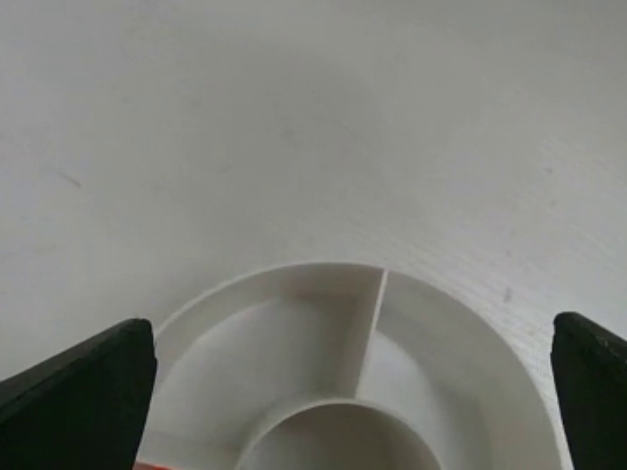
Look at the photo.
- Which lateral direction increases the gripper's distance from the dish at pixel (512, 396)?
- Left
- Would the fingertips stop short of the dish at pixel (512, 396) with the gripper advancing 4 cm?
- No
